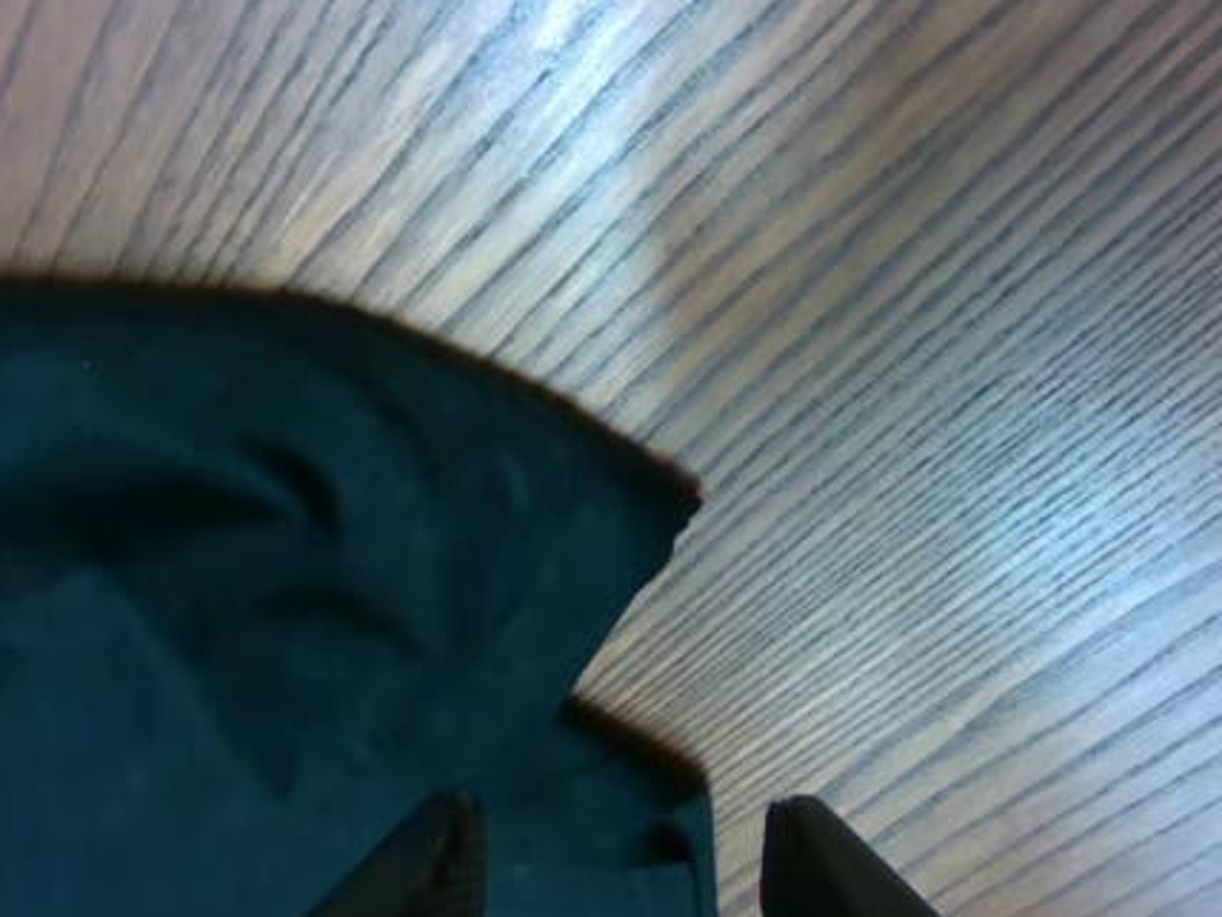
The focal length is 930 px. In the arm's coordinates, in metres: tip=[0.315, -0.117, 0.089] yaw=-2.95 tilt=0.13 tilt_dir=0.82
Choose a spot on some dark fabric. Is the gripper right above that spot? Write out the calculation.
Dark fabric: pixel (181, 564)
Where the gripper would land: (675, 440)
Error right in the image ≈ -0.110 m
Error up in the image ≈ -0.036 m
Image right, in the arm's axes = (cos(yaw), sin(yaw)) = (cos(-2.95), sin(-2.95)) = (-0.982, -0.190)
Image up, in the arm's axes = (-sin(yaw), cos(yaw)) = (0.190, -0.982)
Move = error right × image right + error up × image up = -0.110 × (-0.982, -0.190) + (-0.036) × (0.190, -0.982) = (0.101, 0.056) m
New position = tip + move = (0.315, -0.117) + (0.101, 0.056) = (0.416, -0.061) m
Distance to move = √(0.101² + 0.056²) = 0.115 m
Lined up (within 0.02 m)? 0.115 ≥ 0.02, so no
